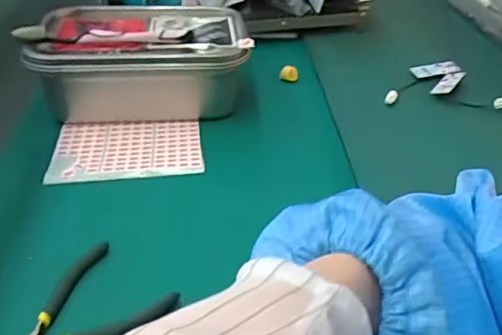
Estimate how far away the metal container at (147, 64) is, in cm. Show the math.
Edge pixels: (20, 55), (251, 55)
Real span ≈ 27.7 cm
Span in pixels = 251 - 20 = 231 px
Focal length ≈ 530 px
Depth = focal length * real span / span in pixels = 530 * 27.7 / 231 = 63.6 cm
